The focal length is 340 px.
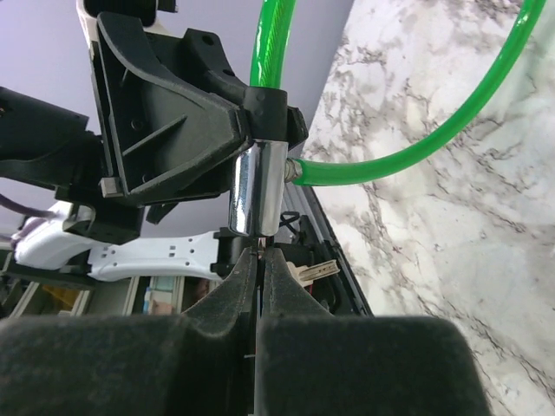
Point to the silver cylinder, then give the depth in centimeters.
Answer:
[256, 191], 13.1 centimeters

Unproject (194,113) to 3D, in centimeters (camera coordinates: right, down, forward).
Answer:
(-3.5, -3.9, 13.9)

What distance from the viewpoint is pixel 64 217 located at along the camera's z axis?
0.327 metres

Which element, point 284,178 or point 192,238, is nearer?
point 284,178

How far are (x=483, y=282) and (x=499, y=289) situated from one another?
0.043 feet

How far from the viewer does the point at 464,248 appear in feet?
0.871

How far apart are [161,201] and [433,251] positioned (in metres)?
0.232

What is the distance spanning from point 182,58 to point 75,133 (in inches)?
3.78

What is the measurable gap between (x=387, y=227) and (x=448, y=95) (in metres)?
0.142

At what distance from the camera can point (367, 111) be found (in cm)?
44.5

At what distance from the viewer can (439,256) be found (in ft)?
0.951

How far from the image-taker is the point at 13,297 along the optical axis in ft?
6.856

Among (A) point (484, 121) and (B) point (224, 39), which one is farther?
(B) point (224, 39)

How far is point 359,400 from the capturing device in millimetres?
29

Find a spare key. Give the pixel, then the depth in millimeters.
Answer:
[318, 271], 441 millimeters

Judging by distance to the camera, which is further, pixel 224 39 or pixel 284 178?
pixel 224 39

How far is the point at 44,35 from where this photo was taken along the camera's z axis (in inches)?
20.89

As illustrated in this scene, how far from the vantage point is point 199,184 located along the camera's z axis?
0.619 ft

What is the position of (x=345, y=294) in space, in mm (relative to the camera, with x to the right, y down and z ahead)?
(83, 107, 432)
